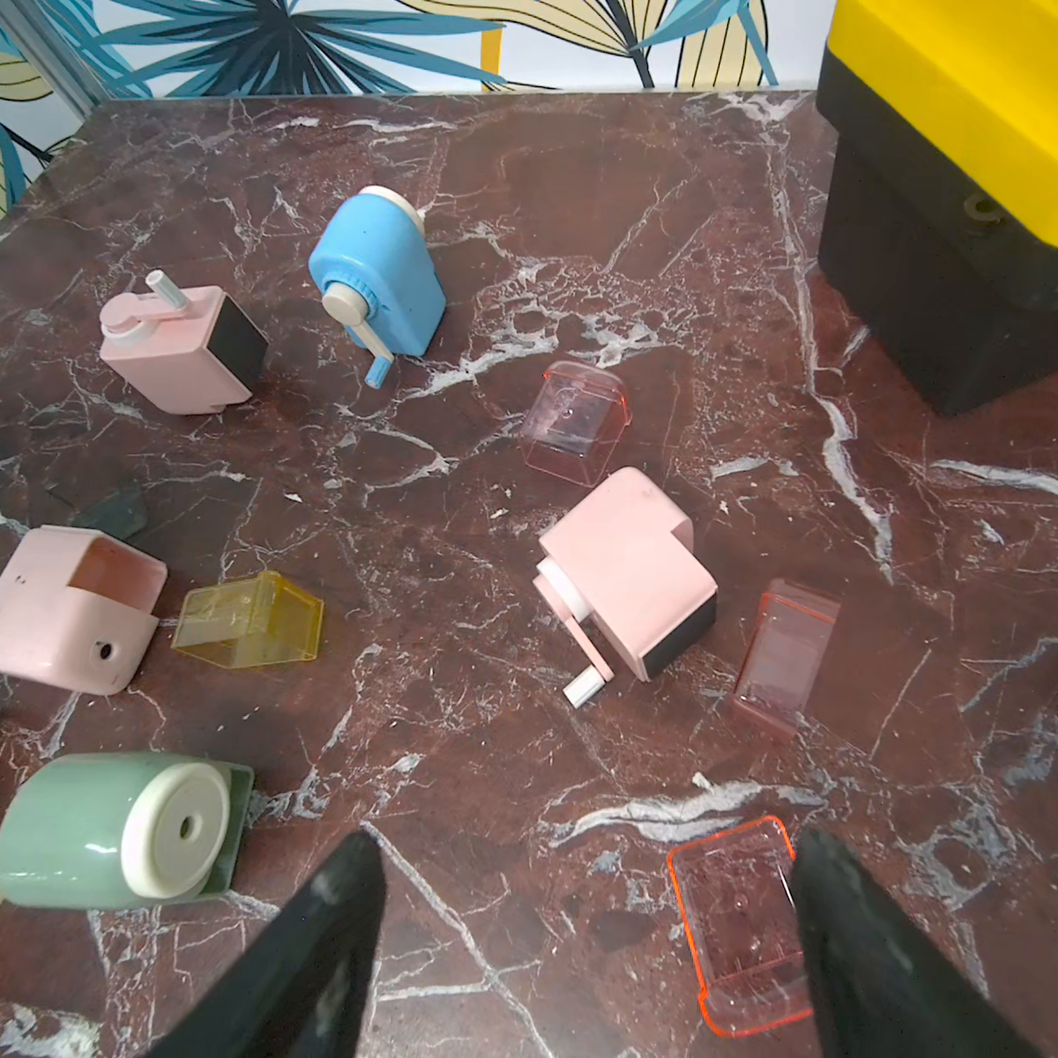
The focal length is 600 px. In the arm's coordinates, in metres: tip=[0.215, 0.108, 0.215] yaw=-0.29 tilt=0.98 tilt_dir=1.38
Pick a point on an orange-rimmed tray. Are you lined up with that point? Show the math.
Orange-rimmed tray: at (741, 924)
Going straight down, the gripper lands at: (648, 873)
Error right in the picture ≈ 0.040 m
Error up in the picture ≈ -0.017 m
Picture right, in the arm's axes = (cos(yaw), sin(yaw)) = (cos(-0.29), sin(-0.29)) = (0.958, -0.286)
Picture up, in the arm's axes = (-sin(yaw), cos(yaw)) = (0.286, 0.958)
Move = error right × picture right + error up × picture up = 0.040 × (0.958, -0.286) + (-0.017) × (0.286, 0.958) = (0.033, -0.028) m
Target = tip + move = (0.215, 0.108) + (0.033, -0.028) = (0.248, 0.080) m
Length of the move = √(0.033² + (-0.028)²) = 0.043 m
Lined up (within 0.02 m)? 0.043 ≥ 0.02, so no
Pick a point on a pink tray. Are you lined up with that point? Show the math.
Pink tray: at (788, 656)
Going straight down, the gripper lands at: (648, 873)
Error right in the picture ≈ 0.066 m
Error up in the picture ≈ 0.076 m
Picture right, in the arm's axes = (cos(yaw), sin(yaw)) = (cos(-0.29), sin(-0.29)) = (0.958, -0.286)
Picture up, in the arm's axes = (-sin(yaw), cos(yaw)) = (0.286, 0.958)
Move = error right × picture right + error up × picture up = 0.066 × (0.958, -0.286) + 0.076 × (0.286, 0.958) = (0.085, 0.054) m
Target = tip + move = (0.215, 0.108) + (0.085, 0.054) = (0.300, 0.162) m
Length of the move = √(0.085² + 0.054²) = 0.101 m
Lined up (within 0.02 m)? 0.101 ≥ 0.02, so no
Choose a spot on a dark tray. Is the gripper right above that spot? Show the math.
Dark tray: at (934, 283)
Going straight down, the gripper lands at: (648, 873)
Error right in the picture ≈ 0.157 m
Error up in the picture ≈ 0.242 m
Picture right, in the arm's axes = (cos(yaw), sin(yaw)) = (cos(-0.29), sin(-0.29)) = (0.958, -0.286)
Picture up, in the arm's axes = (-sin(yaw), cos(yaw)) = (0.286, 0.958)
Move = error right × picture right + error up × picture up = 0.157 × (0.958, -0.286) + 0.242 × (0.286, 0.958) = (0.220, 0.187) m
Target = tip + move = (0.215, 0.108) + (0.220, 0.187) = (0.435, 0.295) m
Length of the move = √(0.220² + 0.187²) = 0.289 m
Lined up (within 0.02 m)? 0.289 ≥ 0.02, so no
